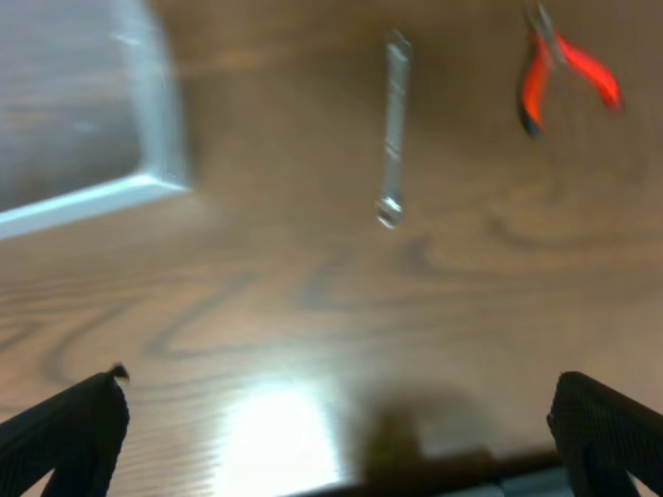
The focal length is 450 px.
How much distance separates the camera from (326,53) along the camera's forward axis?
1.289 ft

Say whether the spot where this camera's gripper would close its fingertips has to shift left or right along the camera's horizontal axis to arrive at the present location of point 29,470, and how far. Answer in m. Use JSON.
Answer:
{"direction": "left", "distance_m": 0.048}

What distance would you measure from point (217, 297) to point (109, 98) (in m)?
0.203

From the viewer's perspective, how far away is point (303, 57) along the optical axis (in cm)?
39.4

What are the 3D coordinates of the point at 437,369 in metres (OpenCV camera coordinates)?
(0.089, 0.102, 0.377)

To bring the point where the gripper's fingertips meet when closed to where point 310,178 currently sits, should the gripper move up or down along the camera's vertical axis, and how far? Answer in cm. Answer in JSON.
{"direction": "up", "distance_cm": 9.5}

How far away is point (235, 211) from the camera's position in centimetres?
39.2

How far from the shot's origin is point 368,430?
37.9 cm

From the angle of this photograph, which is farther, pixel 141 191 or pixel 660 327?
pixel 660 327

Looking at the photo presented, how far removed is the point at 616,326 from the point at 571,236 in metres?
0.083

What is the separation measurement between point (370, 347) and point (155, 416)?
0.197 m

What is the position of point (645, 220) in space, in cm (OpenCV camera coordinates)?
(26.4, -2.4, 37.2)

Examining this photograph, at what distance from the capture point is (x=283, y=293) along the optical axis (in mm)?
387

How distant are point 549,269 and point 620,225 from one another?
0.071m

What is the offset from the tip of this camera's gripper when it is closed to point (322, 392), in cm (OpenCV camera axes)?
(-0.8, 8.9, 28.7)

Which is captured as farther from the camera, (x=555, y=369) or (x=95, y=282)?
(x=95, y=282)

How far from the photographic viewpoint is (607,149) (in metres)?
0.376

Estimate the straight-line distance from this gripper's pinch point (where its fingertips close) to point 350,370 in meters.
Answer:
0.295

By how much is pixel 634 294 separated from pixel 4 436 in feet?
1.406

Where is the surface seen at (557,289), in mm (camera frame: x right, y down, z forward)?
(190, 34, 374)

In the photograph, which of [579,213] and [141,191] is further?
[579,213]

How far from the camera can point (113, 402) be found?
0.308 feet

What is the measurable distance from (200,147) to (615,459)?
0.382 metres

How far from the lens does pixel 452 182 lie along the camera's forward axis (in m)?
0.383

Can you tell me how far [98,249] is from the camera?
0.397 m
